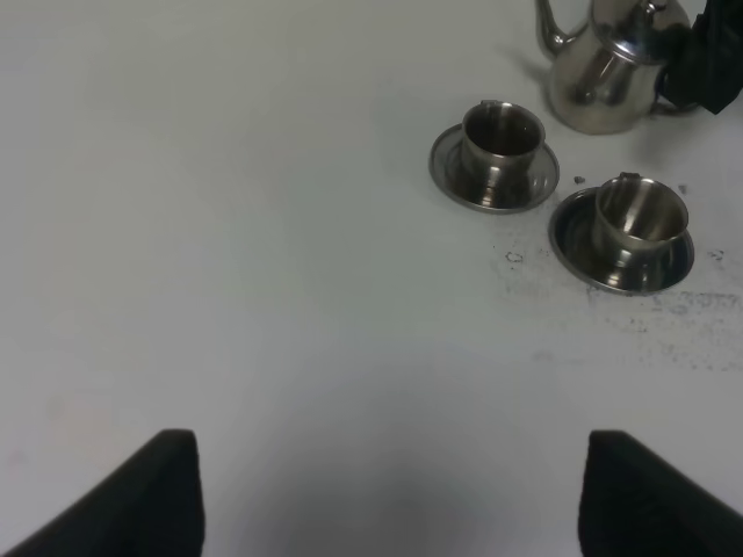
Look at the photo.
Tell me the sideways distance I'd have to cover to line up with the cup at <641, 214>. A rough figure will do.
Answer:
Right: 172 millimetres.
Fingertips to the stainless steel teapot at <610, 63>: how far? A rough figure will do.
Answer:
448 millimetres.
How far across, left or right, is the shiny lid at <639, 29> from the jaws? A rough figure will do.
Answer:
Right: 176 millimetres.
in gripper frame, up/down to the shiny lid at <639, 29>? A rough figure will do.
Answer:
Up: 45 millimetres.
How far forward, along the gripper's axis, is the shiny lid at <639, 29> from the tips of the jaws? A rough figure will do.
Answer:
407 millimetres.
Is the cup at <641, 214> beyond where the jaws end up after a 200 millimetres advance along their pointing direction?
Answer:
Yep.
